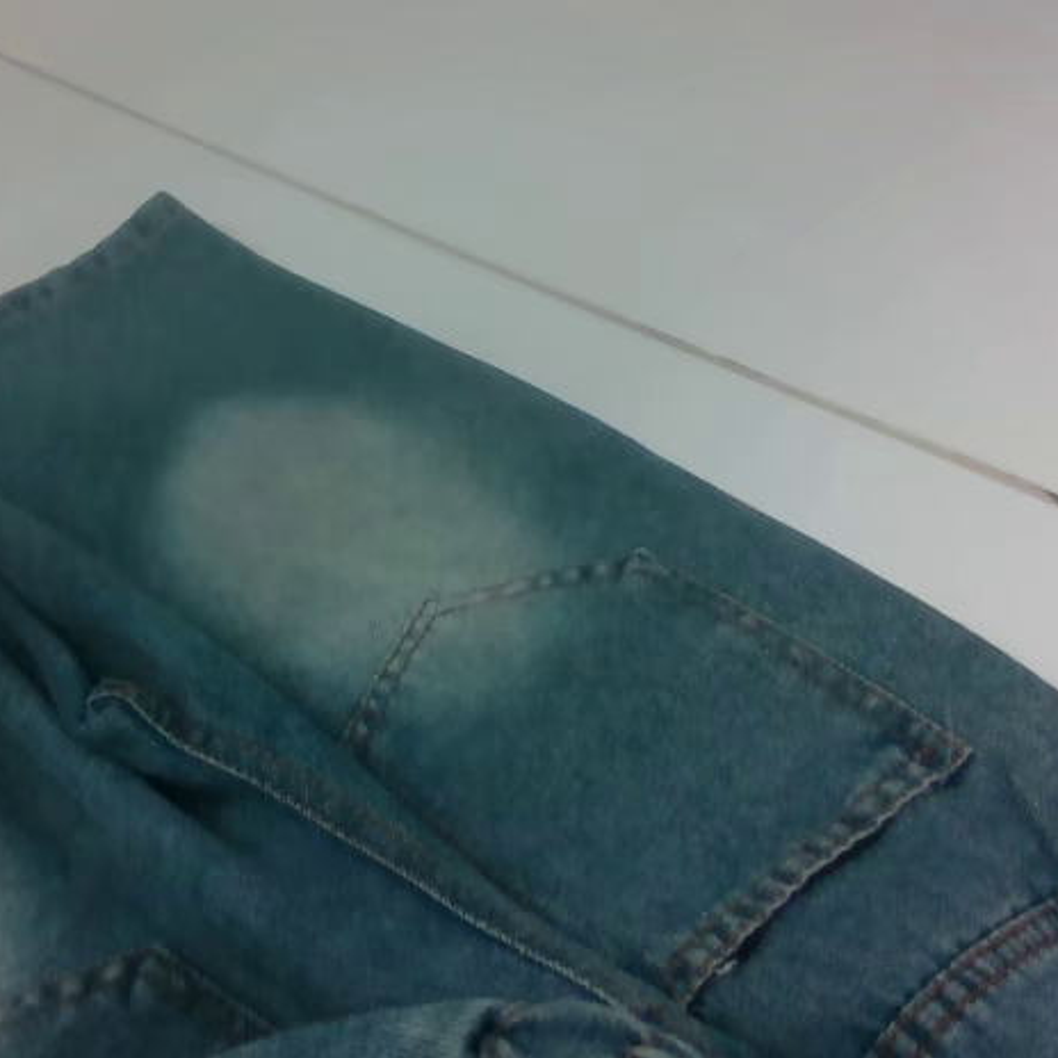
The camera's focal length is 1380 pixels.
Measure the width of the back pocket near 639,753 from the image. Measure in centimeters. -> 13
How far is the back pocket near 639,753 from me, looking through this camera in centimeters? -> 35
